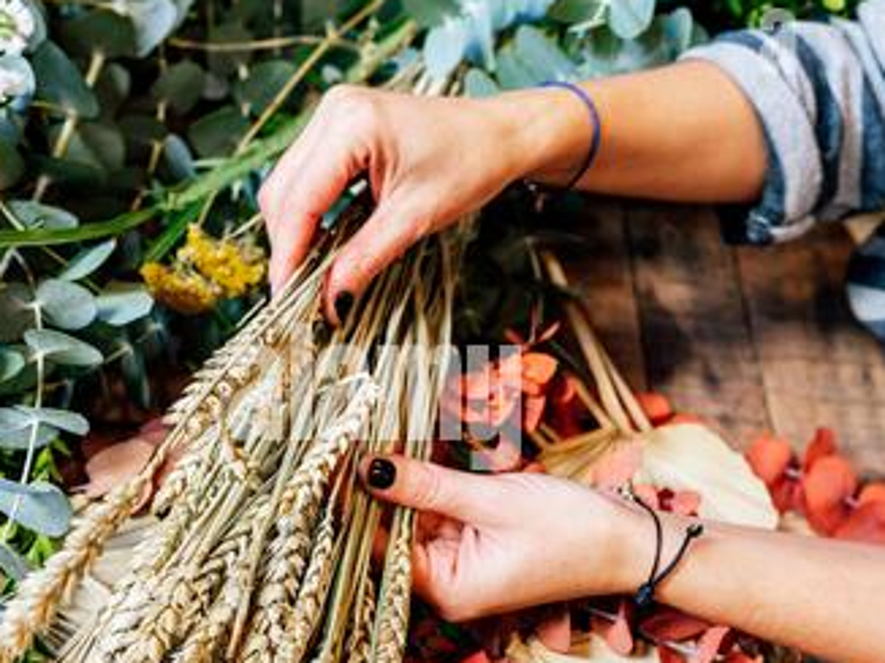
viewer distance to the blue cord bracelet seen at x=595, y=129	110.4 cm
